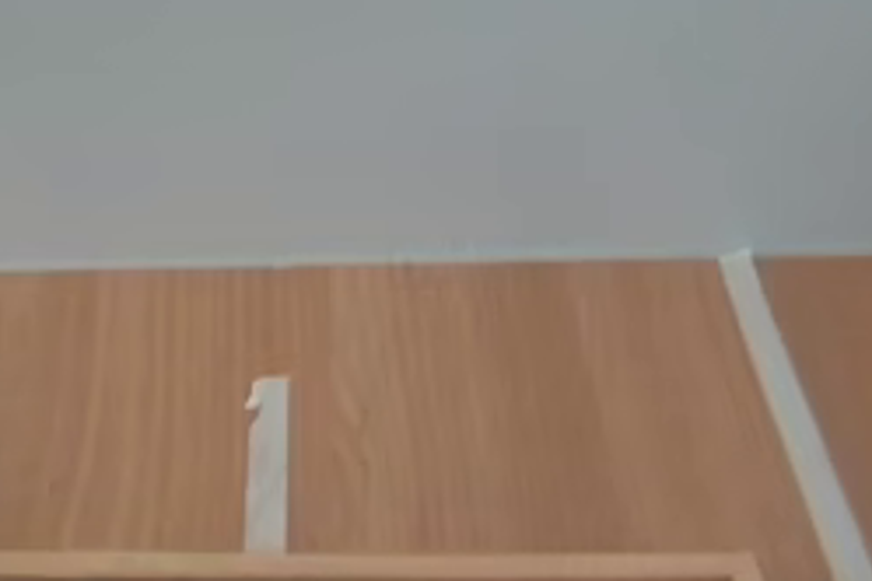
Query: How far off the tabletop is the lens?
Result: The camera is at 0.307 m.
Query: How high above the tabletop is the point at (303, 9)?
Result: It's 0.099 m up.
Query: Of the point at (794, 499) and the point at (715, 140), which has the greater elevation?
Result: The point at (715, 140) is higher.
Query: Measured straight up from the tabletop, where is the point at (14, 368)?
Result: Its height is 0.000 m.
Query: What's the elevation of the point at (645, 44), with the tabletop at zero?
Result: Its height is 0.084 m.
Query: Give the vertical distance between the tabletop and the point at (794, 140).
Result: Its height is 0.046 m.
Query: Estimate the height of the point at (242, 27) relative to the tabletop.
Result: Its height is 0.093 m.
